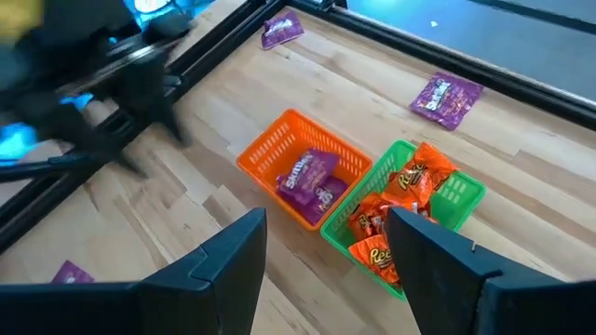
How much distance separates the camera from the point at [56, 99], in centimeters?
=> 19.8
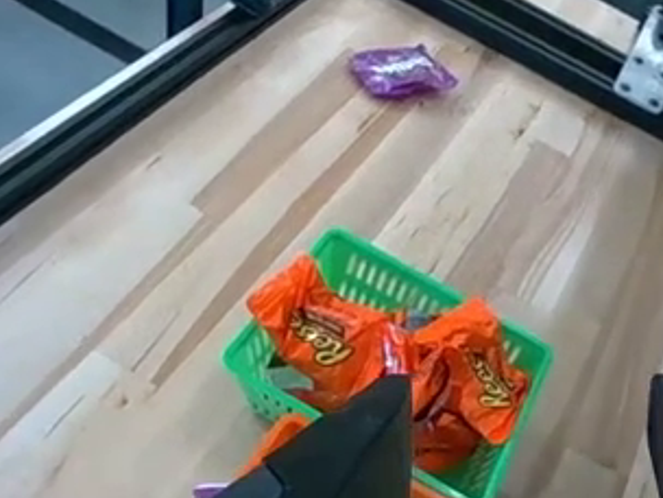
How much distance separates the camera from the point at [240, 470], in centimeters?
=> 36.2
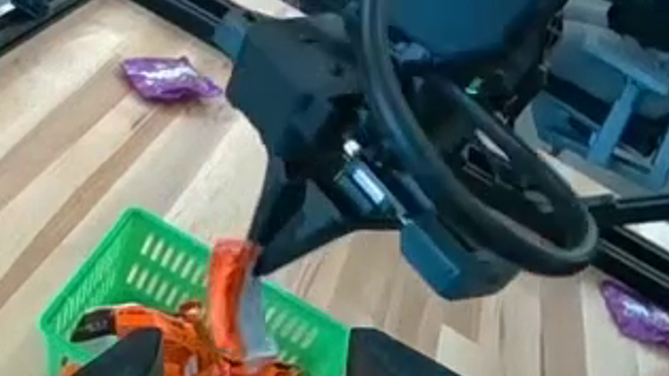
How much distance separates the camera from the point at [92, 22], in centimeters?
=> 62.0
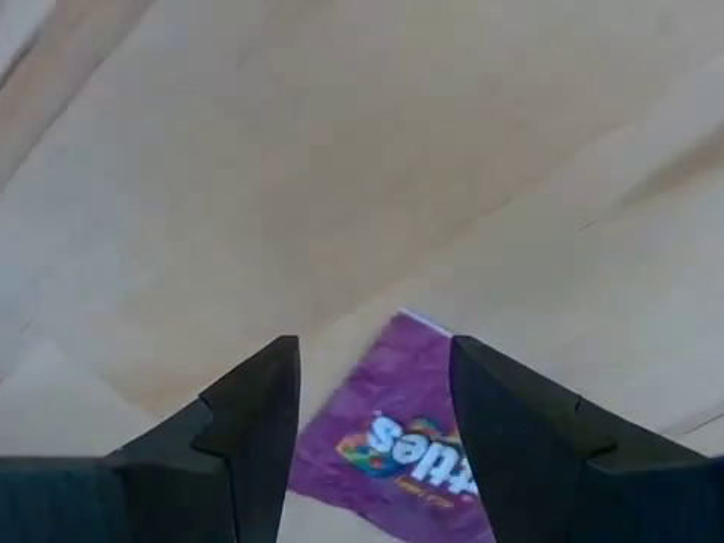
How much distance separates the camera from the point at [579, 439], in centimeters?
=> 6.3
